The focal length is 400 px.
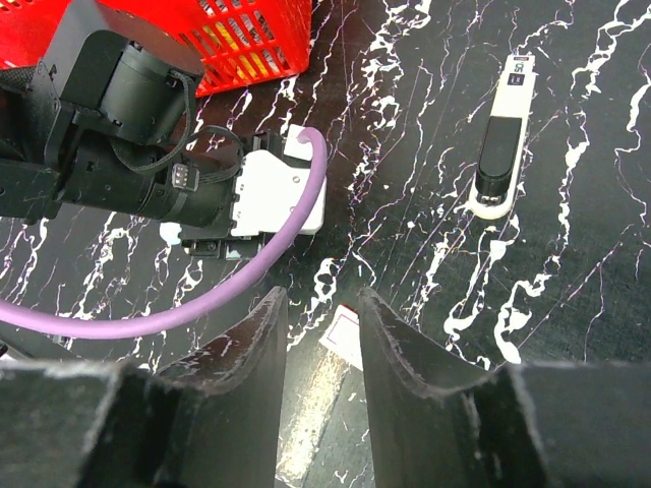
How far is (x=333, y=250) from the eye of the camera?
39.9 centimetres

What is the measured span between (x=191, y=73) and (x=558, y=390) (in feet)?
0.782

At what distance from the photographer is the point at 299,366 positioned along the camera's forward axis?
1.227 feet

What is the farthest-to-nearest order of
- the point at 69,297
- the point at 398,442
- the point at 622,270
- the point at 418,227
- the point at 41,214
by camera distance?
the point at 69,297, the point at 418,227, the point at 622,270, the point at 41,214, the point at 398,442

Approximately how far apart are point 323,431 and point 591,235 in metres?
0.281

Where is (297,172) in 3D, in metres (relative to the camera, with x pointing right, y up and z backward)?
(-0.022, 0.052, -0.273)

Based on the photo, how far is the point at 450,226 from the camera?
0.367m

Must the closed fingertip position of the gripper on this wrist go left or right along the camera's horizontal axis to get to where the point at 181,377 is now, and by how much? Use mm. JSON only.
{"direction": "left", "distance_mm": 25}

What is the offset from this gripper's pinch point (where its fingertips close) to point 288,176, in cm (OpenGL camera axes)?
(-2.6, 6.9, -12.5)

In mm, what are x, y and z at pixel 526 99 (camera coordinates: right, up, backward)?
(168, 127, -337)

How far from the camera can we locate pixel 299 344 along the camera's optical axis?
38.1 cm

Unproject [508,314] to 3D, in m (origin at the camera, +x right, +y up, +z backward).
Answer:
(0.148, -0.055, -0.328)

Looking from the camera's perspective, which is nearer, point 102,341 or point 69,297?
point 102,341

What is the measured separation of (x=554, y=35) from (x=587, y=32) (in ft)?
0.091

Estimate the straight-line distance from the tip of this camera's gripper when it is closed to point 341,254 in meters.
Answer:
0.246

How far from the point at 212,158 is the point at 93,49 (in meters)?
0.127

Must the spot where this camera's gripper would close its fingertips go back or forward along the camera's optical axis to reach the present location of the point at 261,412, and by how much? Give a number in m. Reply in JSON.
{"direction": "back", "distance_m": 0.065}

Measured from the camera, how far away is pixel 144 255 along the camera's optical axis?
480 mm

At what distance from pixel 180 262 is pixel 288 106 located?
0.736 feet

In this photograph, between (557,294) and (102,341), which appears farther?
(102,341)

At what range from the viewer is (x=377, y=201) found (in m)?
0.399

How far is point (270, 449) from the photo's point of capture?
9.7 cm

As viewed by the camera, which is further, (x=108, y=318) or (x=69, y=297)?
(x=69, y=297)

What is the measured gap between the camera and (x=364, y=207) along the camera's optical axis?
15.82 inches

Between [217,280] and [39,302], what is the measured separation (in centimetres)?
27.3

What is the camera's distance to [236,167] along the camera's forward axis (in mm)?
295

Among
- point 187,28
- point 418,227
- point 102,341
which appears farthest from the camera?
point 102,341
